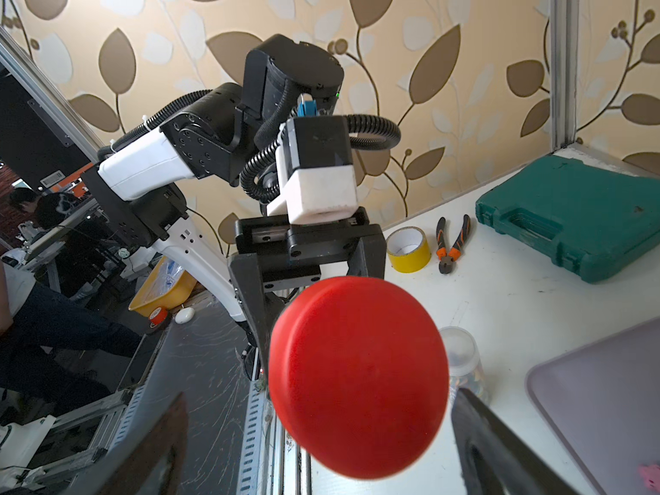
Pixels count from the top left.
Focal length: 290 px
Please report the distance between the lens and the surface at <434, 62>. Report lengths in cm.
64.1 centimetres
At what distance from the camera does the surface at <62, 67> appear (cm)?
58.3 centimetres
Estimate the true distance between the surface at <515, 461> and the surface at <19, 491>. Report lengths in cm.
114.4 centimetres
Now find how far the surface at <62, 67> is from the surface at <627, 29>. Report lengths in cm.
109.1 centimetres
Could you work out the distance between the surface at <434, 62> and the surface at <549, 124> (cm)?
33.4 centimetres
What's the range from the camera to the surface at <351, 459> (cm)?
9.1 centimetres
What distance separates the surface at <515, 461> from the camera (cm)?
7.1 centimetres
Check which of the surface at <549, 124> and the surface at <627, 29> is farther from the camera.
the surface at <549, 124>
